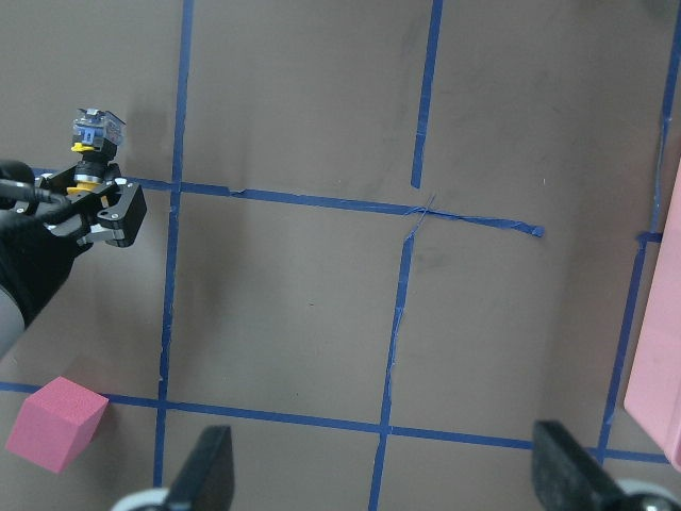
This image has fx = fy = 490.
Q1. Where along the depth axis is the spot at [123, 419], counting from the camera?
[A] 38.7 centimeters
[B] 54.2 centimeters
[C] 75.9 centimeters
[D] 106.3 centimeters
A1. [B] 54.2 centimeters

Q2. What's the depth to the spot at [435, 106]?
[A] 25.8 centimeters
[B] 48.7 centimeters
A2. [B] 48.7 centimeters

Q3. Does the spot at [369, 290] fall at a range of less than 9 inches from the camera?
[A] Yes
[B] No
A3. [B] No

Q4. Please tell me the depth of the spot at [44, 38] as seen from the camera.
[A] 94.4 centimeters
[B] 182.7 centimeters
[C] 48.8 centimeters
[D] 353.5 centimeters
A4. [C] 48.8 centimeters

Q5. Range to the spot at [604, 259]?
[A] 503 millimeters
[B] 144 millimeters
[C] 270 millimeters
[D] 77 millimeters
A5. [A] 503 millimeters

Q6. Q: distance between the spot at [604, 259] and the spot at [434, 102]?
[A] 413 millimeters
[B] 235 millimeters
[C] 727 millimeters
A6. [B] 235 millimeters

